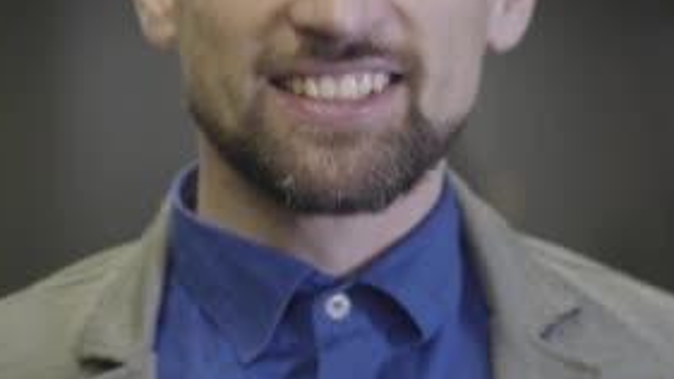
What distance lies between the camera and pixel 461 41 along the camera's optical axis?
1.24 m

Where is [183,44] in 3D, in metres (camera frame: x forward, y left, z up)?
(1.28, 0.14, 0.13)

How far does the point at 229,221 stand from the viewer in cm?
132

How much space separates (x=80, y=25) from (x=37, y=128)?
1.79 feet

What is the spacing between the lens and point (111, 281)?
4.52 ft

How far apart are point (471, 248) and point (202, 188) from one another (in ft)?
0.87

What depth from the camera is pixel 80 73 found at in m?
6.81

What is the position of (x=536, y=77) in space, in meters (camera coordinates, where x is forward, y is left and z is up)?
(7.21, -1.01, 0.57)

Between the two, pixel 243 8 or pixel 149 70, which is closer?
pixel 243 8

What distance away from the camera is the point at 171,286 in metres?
1.37

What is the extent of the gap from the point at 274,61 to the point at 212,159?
164 mm

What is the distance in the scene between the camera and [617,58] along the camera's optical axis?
719cm

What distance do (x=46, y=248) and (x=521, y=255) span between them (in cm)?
581

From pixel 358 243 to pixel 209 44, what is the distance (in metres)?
0.23

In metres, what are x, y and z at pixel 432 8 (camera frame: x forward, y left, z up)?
(1.21, -0.08, 0.15)

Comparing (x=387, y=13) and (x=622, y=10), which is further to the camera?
(x=622, y=10)

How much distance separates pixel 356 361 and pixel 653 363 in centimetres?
28

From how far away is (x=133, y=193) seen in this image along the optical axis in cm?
707

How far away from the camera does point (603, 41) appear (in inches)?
284

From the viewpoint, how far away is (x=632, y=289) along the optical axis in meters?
1.42

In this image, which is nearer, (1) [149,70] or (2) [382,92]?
(2) [382,92]
